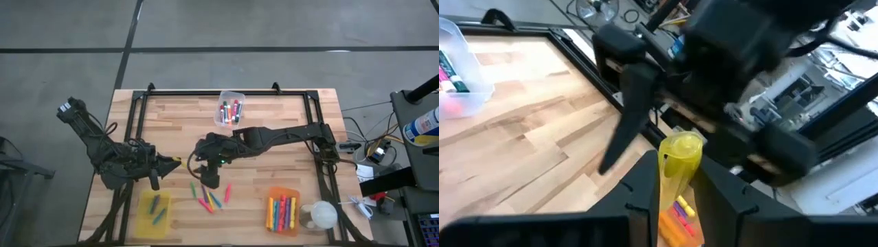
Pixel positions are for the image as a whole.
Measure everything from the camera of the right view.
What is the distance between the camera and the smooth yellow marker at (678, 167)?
That's 9.9cm.
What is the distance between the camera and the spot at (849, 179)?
That's 355.6cm.
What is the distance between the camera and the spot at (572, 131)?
That's 57.0cm.
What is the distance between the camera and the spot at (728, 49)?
That's 14.8cm.
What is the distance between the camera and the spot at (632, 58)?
That's 19.5cm.
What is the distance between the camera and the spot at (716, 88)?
That's 18.4cm.
